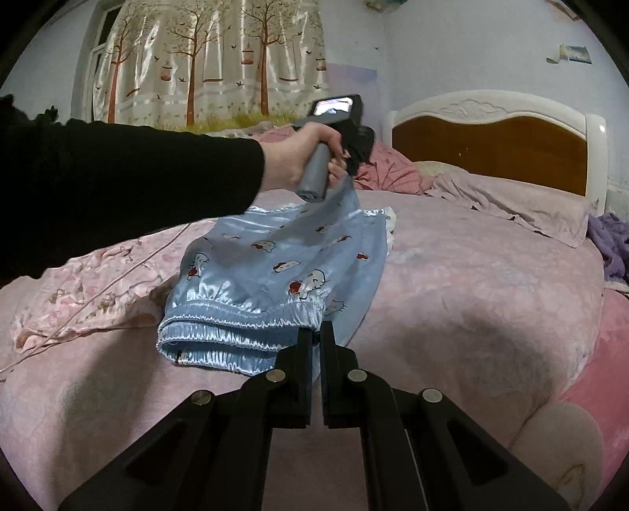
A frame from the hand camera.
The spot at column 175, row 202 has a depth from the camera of 157 mm.
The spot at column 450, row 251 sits 315 mm from the camera.
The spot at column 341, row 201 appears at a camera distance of 393 mm.
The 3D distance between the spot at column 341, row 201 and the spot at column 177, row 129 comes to 1237 mm.
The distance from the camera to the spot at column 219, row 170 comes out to 173 mm.
